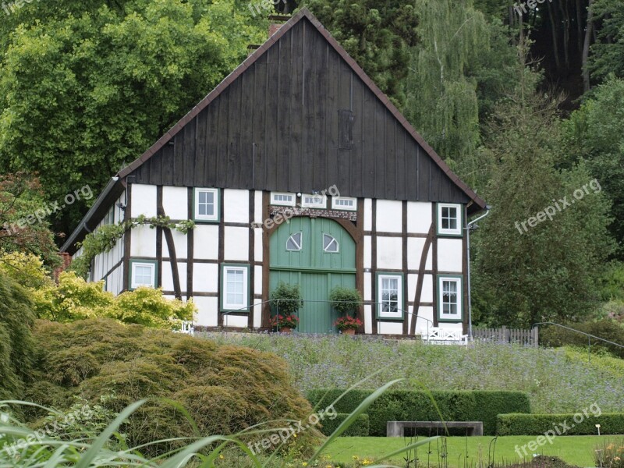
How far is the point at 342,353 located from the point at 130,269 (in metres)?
6.18

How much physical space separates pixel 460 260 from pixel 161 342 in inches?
606

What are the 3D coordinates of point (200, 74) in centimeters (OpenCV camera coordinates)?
(-345, -495, 3155)

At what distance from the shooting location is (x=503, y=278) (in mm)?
31328

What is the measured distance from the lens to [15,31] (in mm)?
31719

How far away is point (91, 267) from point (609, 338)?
14.0 m

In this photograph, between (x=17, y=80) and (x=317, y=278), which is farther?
(x=17, y=80)

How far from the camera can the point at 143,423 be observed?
30.6 ft

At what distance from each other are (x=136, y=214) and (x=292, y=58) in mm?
5416

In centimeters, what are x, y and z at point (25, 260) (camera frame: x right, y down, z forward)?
(-508, 46, 1802)

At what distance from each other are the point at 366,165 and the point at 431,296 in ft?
11.7

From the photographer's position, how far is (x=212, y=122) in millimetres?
24016

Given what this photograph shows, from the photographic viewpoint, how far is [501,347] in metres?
21.2

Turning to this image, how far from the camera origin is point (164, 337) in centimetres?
1112

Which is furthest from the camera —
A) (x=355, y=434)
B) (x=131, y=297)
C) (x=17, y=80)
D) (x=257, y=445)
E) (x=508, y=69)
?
(x=508, y=69)

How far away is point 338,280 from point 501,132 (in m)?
13.7

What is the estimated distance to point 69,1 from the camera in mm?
32656

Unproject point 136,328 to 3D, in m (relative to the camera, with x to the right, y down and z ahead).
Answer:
(-1.93, 1.04, 11.19)

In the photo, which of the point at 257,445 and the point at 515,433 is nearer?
the point at 257,445

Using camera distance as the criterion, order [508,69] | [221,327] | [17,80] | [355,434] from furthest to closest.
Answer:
[508,69] → [17,80] → [221,327] → [355,434]

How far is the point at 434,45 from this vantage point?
40312 mm

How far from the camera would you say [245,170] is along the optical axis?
24.1 metres

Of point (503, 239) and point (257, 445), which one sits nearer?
point (257, 445)
